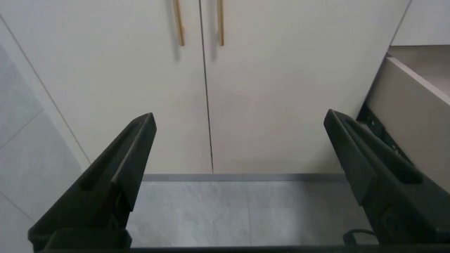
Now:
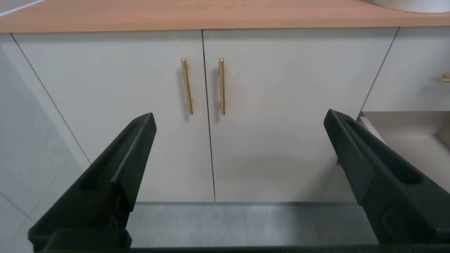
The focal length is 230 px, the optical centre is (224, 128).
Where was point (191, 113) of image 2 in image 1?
[182, 44]
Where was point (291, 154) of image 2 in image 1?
[302, 109]
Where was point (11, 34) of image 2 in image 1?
out of view
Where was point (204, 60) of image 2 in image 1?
out of view
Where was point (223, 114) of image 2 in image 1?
[221, 45]
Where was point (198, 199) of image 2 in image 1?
[193, 170]
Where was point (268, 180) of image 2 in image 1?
[275, 146]
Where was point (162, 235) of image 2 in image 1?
[152, 213]
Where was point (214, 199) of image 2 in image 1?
[212, 172]
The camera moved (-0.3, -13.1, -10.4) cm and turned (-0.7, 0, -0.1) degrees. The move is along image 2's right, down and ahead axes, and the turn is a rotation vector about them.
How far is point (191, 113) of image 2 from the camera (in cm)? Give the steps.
In image 1: (182, 44)
Lens distortion: small
Without the rotation = (182, 44) rotated by (0.7, 0, 0.1) degrees = (182, 41)
Disparity in y = 41 − 113 = -72 px
Pixels from centre = 41 − 128 = -87 px
Depth = (focal length × move down − pixels from centre × move ahead) / disparity = (230 × (-13.1) − (-87) × (-10.4)) / (-72) = (-3013 − 904.8) / (-72) = -3917.8 / (-72) = 54.4 cm
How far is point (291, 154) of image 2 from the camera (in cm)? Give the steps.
In image 1: (302, 109)
Lens distortion: small
Without the rotation = (302, 109) rotated by (0.7, 0, 0.1) degrees = (302, 106)
Disparity in y = 106 − 154 = -48 px
Pixels from centre = 106 − 128 = -22 px
Depth = (focal length × move down − pixels from centre × move ahead) / disparity = (230 × (-13.1) − (-22) × (-10.4)) / (-48) = (-3013 − 228.8) / (-48) = -3241.8 / (-48) = 67.5 cm
